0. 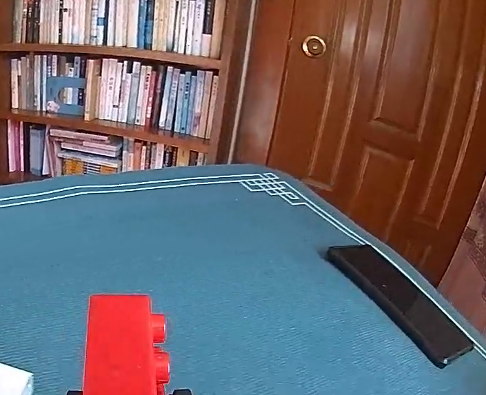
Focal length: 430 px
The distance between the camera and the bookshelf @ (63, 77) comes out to 130.7 centimetres.
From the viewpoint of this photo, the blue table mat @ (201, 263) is 35.3 centimetres away.
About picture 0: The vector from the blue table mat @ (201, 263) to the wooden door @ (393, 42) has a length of 117.6 centimetres.
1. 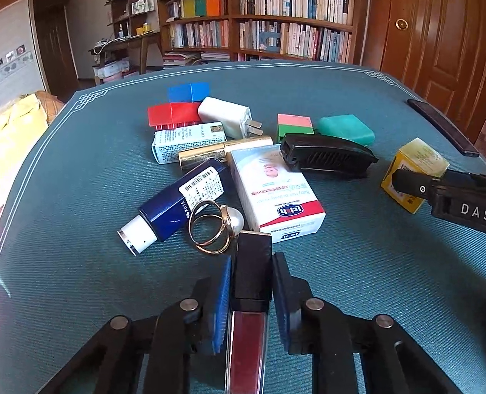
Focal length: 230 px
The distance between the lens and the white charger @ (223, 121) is 20.9 centimetres.
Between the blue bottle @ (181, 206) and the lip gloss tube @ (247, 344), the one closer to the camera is the lip gloss tube.
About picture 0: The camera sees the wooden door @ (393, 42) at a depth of 123.8 centimetres.
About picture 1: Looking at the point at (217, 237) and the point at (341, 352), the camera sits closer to the point at (341, 352).
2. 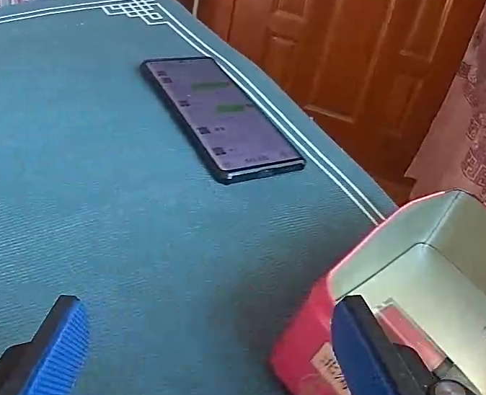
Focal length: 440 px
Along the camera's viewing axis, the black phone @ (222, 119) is 34.6 centimetres out.
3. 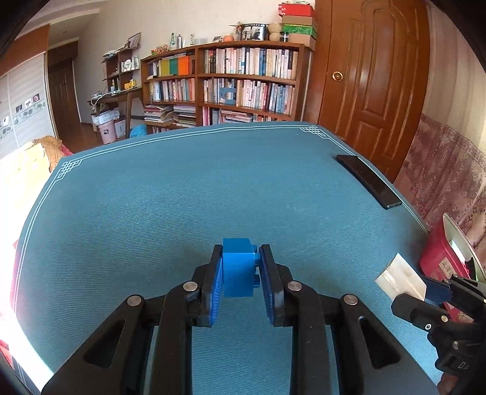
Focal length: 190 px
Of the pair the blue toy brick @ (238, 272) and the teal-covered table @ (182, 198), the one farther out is the teal-covered table.
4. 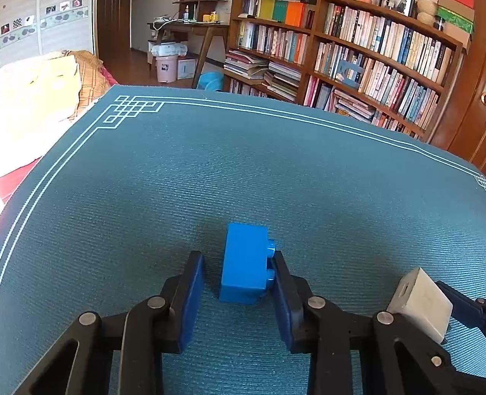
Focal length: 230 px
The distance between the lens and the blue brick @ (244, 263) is 10.1 centimetres.
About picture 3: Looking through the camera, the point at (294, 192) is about 27.1 centimetres away.
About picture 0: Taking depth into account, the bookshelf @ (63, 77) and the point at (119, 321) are 138.8 centimetres apart.
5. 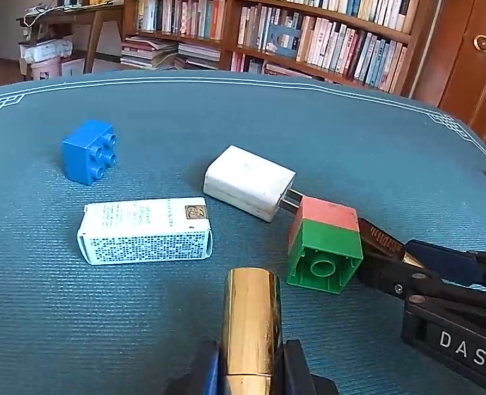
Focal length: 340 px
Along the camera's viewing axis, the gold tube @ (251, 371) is 9.5 centimetres out.
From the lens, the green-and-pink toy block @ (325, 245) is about 15.4 centimetres away.
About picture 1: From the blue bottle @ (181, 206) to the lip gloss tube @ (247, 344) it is 9.3 centimetres.
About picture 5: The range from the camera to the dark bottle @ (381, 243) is 17.6 centimetres.
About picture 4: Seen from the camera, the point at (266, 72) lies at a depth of 150.5 centimetres.
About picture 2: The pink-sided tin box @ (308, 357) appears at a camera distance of 18.4 centimetres.
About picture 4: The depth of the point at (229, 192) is 17.3 centimetres.
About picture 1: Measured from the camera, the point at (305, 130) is 19.2 centimetres away.
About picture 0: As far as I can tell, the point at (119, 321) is 11.5 centimetres from the camera.
